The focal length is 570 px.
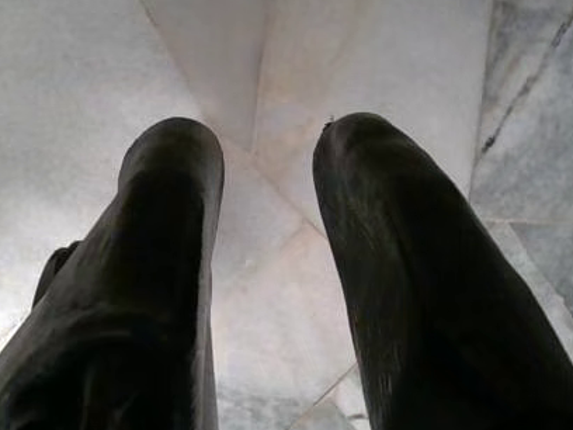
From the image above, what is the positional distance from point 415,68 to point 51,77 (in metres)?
0.39

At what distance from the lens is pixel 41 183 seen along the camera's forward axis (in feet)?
1.95

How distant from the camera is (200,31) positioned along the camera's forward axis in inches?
23.48

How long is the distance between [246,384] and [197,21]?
0.41 metres

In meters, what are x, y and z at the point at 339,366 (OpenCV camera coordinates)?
(0.061, 0.178, 0.676)

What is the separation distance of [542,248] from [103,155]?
519mm

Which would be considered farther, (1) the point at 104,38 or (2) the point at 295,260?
(2) the point at 295,260

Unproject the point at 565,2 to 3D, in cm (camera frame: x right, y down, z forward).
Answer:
(31.0, -23.7, 64.4)

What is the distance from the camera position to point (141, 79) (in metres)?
0.59

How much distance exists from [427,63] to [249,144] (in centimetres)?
21.7

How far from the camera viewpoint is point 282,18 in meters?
0.61

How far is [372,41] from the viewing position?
62.3 centimetres

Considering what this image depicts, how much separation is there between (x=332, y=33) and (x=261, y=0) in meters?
0.08

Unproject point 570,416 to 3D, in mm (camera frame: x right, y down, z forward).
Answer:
(37, 26, 77)

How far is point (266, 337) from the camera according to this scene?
664 millimetres

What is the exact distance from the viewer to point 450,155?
0.66 metres

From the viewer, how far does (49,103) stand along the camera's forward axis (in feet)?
1.92

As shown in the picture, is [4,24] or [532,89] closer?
[4,24]

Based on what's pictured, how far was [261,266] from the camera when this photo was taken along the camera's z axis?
64.8 centimetres

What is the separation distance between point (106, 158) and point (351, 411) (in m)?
0.41

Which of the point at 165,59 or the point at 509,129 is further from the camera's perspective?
the point at 509,129
